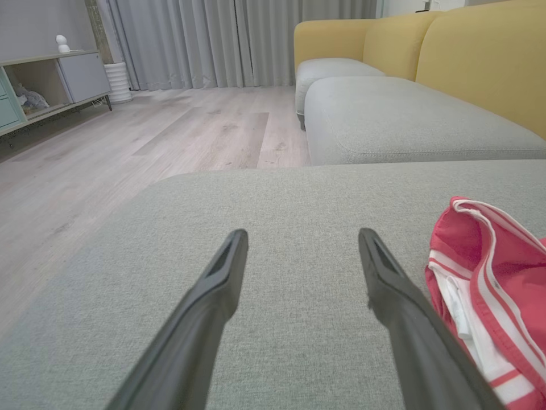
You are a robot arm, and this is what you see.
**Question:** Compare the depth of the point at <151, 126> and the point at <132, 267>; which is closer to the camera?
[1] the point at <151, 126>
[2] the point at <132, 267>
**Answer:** 2

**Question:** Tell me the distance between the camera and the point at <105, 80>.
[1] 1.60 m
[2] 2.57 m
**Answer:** 2

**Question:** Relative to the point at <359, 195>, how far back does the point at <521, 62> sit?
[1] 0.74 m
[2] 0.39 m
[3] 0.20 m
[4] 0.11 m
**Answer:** 2

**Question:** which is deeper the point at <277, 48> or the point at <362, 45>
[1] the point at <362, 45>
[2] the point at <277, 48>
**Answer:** 2

